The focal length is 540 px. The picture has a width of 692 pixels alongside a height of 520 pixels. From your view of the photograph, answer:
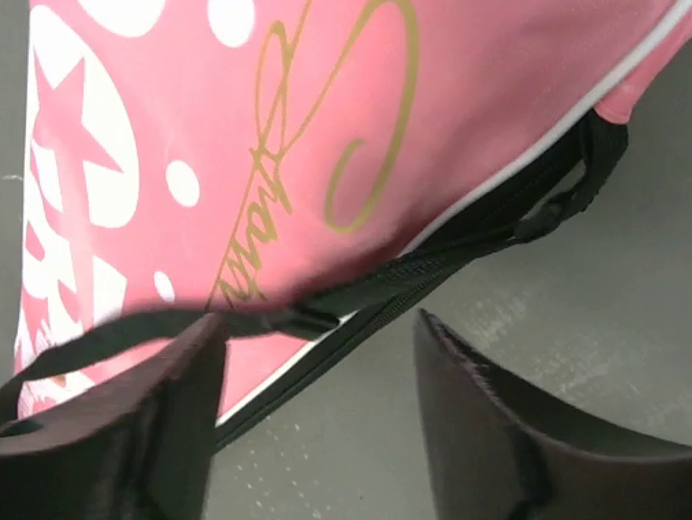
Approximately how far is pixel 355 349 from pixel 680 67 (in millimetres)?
152

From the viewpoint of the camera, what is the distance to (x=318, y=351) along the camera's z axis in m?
0.220

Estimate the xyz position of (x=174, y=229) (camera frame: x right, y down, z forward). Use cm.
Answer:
(-7.0, -1.2, 21.7)

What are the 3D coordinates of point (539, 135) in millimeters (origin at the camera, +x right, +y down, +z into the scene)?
(50, -32, 140)

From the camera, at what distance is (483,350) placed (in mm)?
195

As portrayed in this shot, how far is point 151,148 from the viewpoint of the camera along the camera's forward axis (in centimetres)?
20.6

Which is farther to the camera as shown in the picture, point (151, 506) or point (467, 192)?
point (467, 192)

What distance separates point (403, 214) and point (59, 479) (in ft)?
0.384

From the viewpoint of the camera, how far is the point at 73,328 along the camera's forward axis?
30.3cm

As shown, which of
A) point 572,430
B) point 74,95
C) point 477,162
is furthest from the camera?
point 74,95

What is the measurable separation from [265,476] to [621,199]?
23.6cm

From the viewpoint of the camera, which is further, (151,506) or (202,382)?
(202,382)

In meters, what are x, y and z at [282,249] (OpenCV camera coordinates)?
(-0.022, -0.004, 0.184)

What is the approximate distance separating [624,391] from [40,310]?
32.2 cm

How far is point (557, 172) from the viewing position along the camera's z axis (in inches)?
5.79

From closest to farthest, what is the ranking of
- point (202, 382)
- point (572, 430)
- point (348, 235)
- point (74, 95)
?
point (572, 430)
point (202, 382)
point (348, 235)
point (74, 95)

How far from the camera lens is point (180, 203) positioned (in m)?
0.208

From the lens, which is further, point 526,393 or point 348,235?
point 348,235

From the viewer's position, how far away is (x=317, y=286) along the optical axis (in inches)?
7.29

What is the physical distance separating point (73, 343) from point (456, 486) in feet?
0.877

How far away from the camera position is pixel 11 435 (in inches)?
2.81

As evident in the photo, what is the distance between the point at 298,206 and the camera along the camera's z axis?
0.172m
